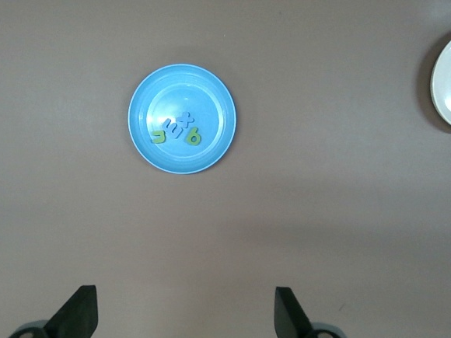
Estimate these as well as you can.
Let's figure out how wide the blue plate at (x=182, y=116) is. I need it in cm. around 20.0 centimetres
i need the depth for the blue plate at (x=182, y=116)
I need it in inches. around 22.5 inches
